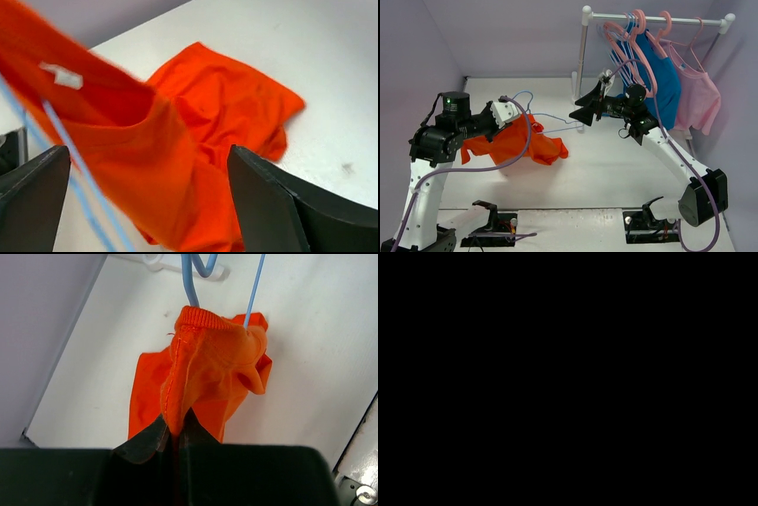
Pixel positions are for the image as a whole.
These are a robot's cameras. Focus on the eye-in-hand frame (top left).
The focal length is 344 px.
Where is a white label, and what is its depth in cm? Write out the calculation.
Pixel: (61, 76)
Edge pixels: (41, 67), (82, 85)
Apparent span = sqrt((82 - 41)^2 + (85 - 67)^2) = 45 px
Actual span ≈ 3.3 cm
Depth = focal length * actual span / apparent span = 344 * 3.3 / 45 = 25.2 cm
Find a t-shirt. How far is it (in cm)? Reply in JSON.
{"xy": [220, 115], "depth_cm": 52.3}
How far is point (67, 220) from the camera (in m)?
0.51
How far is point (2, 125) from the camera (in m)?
0.69
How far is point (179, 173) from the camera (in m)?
0.35
